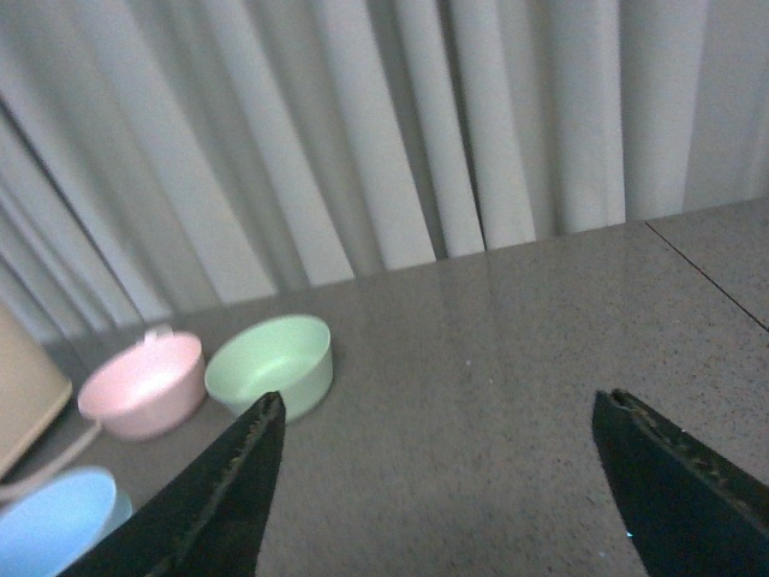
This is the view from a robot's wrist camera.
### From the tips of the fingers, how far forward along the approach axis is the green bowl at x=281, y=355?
12.5 inches from the fingertips.

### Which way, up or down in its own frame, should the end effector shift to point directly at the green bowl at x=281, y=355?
It's down in the gripper's frame.

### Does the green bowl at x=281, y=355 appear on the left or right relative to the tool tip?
Confirmed: left.

